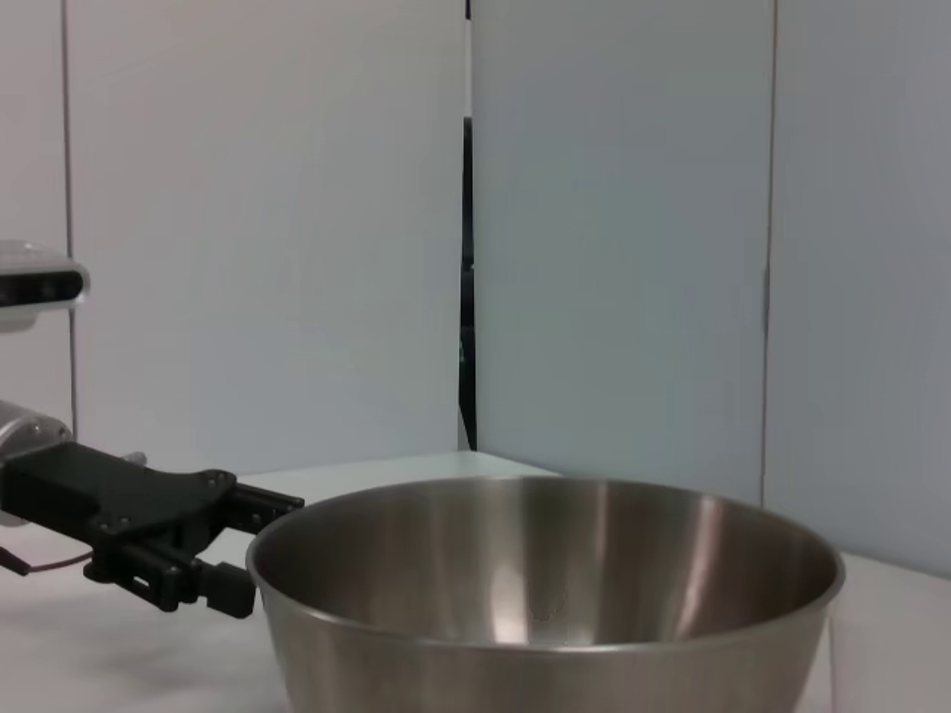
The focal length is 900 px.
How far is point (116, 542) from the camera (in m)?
0.411
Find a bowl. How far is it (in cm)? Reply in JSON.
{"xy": [543, 602], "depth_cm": 44.3}
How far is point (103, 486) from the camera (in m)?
0.444
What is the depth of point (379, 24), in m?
0.948
